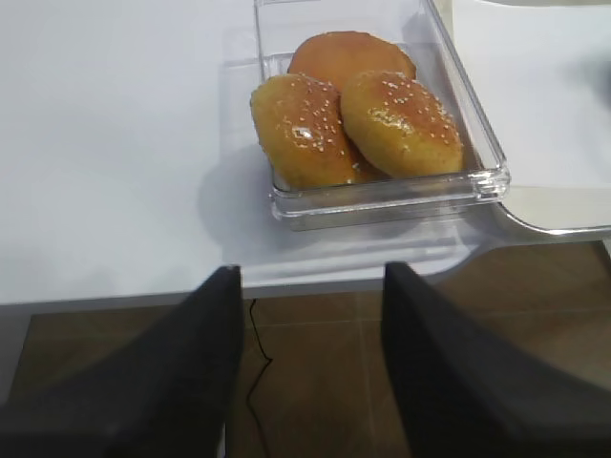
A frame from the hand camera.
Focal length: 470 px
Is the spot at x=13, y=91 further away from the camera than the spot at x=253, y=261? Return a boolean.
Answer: true
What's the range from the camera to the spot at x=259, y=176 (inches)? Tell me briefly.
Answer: It's roughly 12.4 inches from the lens.
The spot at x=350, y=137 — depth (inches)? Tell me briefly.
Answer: It's about 10.2 inches away.
